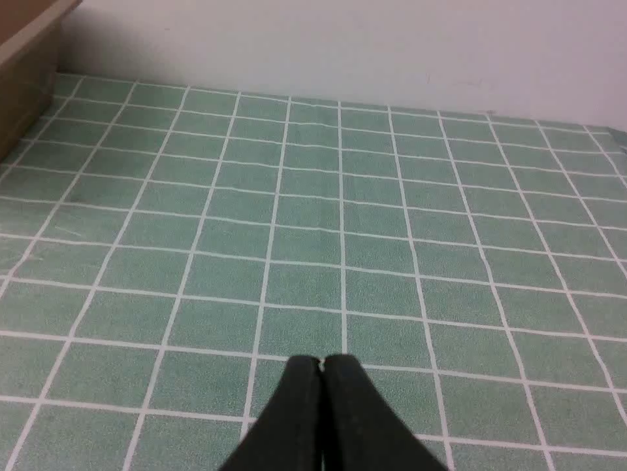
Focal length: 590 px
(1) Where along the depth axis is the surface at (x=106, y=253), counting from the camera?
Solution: 378 millimeters
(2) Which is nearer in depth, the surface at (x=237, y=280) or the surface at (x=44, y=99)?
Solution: the surface at (x=237, y=280)
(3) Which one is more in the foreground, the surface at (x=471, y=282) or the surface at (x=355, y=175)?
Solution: the surface at (x=471, y=282)
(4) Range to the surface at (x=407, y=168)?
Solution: 503 millimeters
